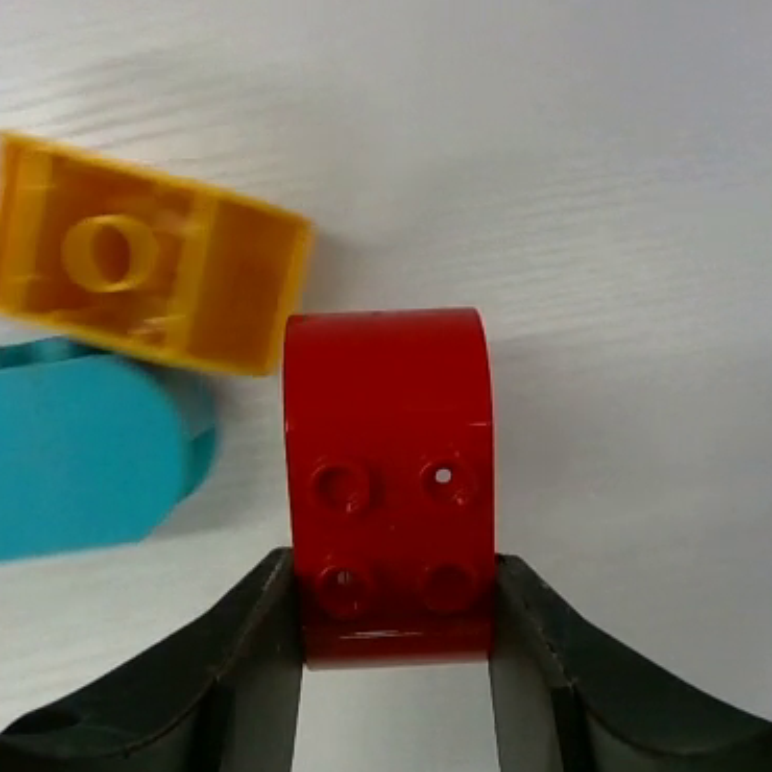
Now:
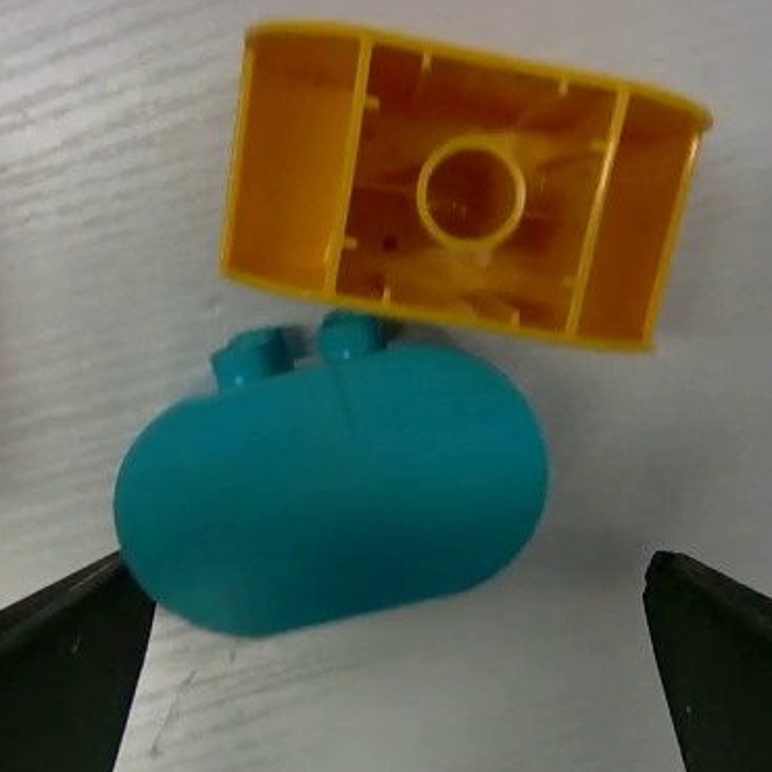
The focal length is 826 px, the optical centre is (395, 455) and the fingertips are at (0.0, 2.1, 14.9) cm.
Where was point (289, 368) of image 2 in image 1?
[14, 365]
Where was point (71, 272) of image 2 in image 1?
out of view
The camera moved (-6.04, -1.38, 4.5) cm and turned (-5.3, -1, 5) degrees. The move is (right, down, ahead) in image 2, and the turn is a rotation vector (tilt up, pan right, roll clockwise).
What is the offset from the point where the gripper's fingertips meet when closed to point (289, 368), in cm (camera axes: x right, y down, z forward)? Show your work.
Match in image 1: (14, 365)
Lens distortion: small
Corrected for the turn = (14, 365) rotated by (5.3, 1, -5) degrees = (17, 321)
Parallax in x = 17 - 289 = -272 px
Pixels from centre = 17 - 395 = -378 px
Depth = (focal length * move right - pixels from centre * move ahead) / parallax = (826 * (-6.04) - (-378) * 4.5) / (-272) = (-4989.04 - (-1701)) / (-272) = -3288.04 / (-272) = 12.1 cm
Right of the camera = (x - centre x) * depth / focal length = (289 - 395) * 12.1 / 826 = -1.6 cm
Down from the camera = (y - centre y) * depth / focal length = (368 - 455) * 12.1 / 826 = -1.3 cm
From the fingertips = (right, down, depth) - fingertips = (-1.6, -1.3, 12.1) - (0.0, 2.1, 14.9) = (-1.6, -3.4, -2.8) cm
If I closed now, would that point be between the fingertips? no
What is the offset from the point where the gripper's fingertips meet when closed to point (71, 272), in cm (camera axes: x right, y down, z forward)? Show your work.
Match in image 1: out of view, so can't triangulate
Depth ≈ 13.8 cm
Right of the camera = (x - centre x) * depth / focal length = (71 - 395) * 13.8 / 826 = -5.4 cm
Down from the camera = (y - centre y) * depth / focal length = (272 - 455) * 13.8 / 826 = -3.1 cm
From the fingertips = (right, down, depth) - fingertips = (-5.4, -3.1, 13.8) - (0.0, 2.1, 14.9) = (-5.4, -5.2, -1.1) cm
If I closed now, would that point be between the fingertips? no
